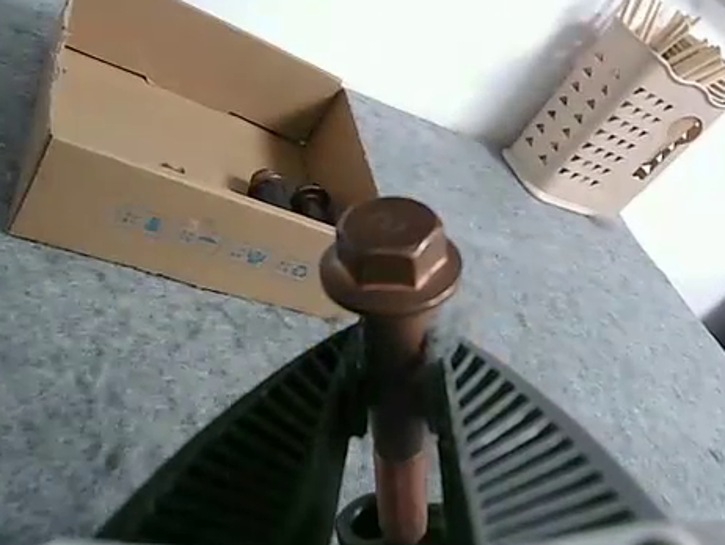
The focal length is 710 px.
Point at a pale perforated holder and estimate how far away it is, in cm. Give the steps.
Pixel: (620, 115)
Endpoints: (542, 198), (667, 66)
Apparent size = √((667 - 542)² + (198 - 66)²) = 182 px
Actual size ≈ 15.6 cm
Distance from the camera = focal length · actual size / apparent size = 710 · 15.6 / 182 = 60.9 cm
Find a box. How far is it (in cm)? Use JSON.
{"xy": [142, 201], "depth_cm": 26.7}
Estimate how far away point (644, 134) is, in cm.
65.2
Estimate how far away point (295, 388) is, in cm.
11.2
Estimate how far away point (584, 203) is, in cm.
69.5
